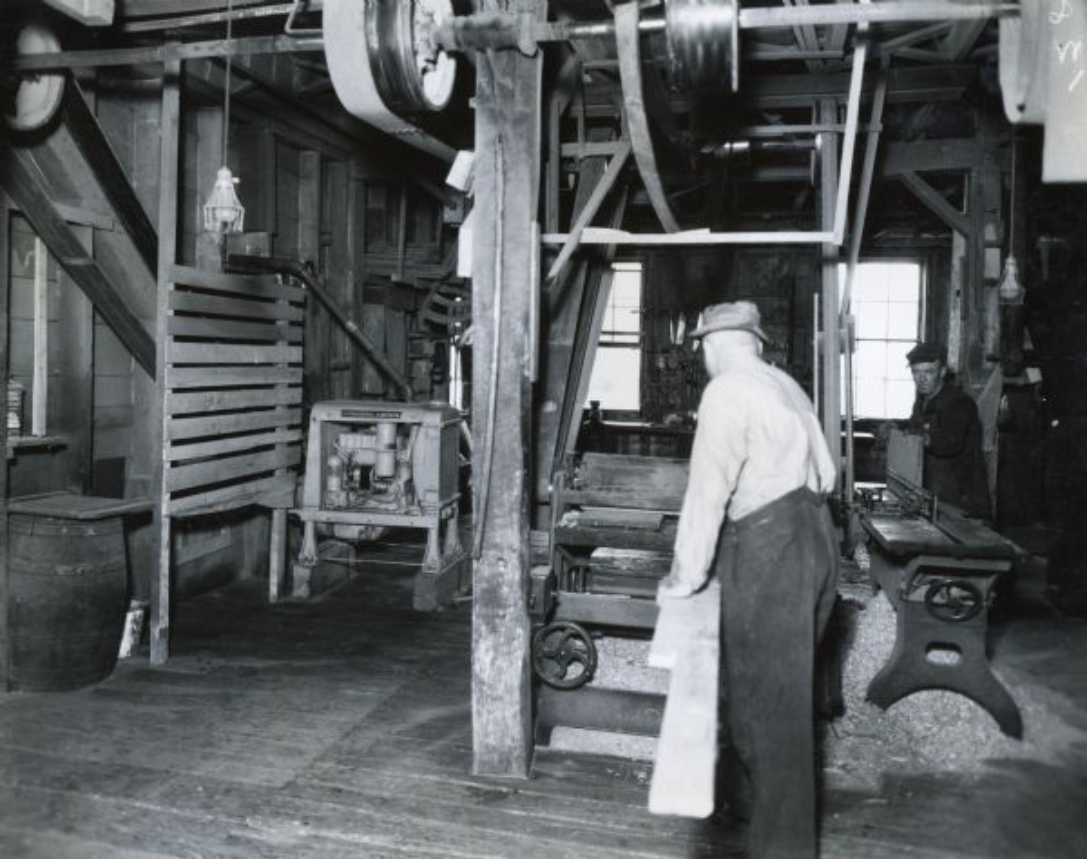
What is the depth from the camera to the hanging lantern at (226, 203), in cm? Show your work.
Edge pixels: (226, 165), (222, 234)
Actual size parallel to the image plane ≈ 38.2 cm
Size in the image = √((226 − 222)² + (234 − 165)²) = 69 px
Focal length ≈ 920 px
Distance = focal length × actual size ÷ size in the image = 920 × 38.2 ÷ 69 = 509.3 cm
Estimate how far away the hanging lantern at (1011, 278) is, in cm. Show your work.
Edge pixels: (1011, 253), (1011, 303)
Actual size parallel to the image plane ≈ 37.6 cm
Size in the image = 303 − 253 = 50 px
Distance = focal length × actual size ÷ size in the image = 920 × 37.6 ÷ 50 = 691.8 cm
